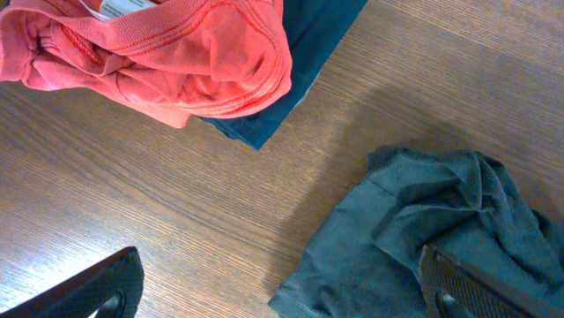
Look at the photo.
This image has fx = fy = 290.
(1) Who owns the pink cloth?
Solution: Can't tell from the photo.
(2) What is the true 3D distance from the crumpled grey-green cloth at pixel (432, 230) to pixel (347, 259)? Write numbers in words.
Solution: Three inches.
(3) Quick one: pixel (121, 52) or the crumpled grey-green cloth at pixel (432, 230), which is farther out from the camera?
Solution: The crumpled grey-green cloth at pixel (432, 230).
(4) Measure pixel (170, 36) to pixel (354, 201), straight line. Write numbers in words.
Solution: Eight inches.
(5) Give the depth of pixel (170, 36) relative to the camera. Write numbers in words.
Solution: Seven inches.
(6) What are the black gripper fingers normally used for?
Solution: Grasping and holding objects.
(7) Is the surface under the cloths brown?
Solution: Yes, the surface is brown with a wood-like grain.
